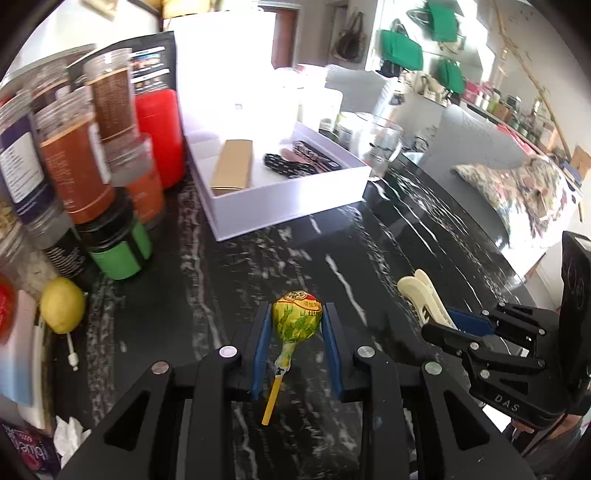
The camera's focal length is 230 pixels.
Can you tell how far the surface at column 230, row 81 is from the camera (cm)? 36.3 centimetres
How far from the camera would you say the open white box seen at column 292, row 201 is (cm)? 26.9 centimetres
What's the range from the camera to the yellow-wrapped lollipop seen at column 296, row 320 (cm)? 10.9 centimetres
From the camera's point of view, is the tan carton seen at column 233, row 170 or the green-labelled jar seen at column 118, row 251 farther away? the tan carton
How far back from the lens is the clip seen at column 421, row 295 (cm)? 16.6 centimetres
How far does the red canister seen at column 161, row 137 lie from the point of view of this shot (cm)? 24.7 centimetres
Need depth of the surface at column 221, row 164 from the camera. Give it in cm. 27.1 centimetres
